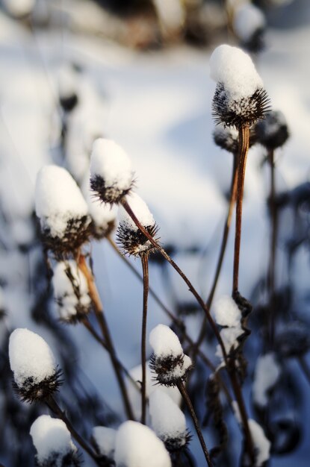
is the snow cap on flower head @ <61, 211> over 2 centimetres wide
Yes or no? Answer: yes
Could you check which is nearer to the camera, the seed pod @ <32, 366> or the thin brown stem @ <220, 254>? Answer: the seed pod
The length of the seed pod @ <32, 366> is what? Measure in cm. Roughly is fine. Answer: 4 centimetres
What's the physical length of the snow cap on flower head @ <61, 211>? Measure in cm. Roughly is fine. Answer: 6 centimetres
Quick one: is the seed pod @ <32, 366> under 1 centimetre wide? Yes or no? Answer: no
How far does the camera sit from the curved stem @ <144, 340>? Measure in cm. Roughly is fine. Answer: 38 centimetres
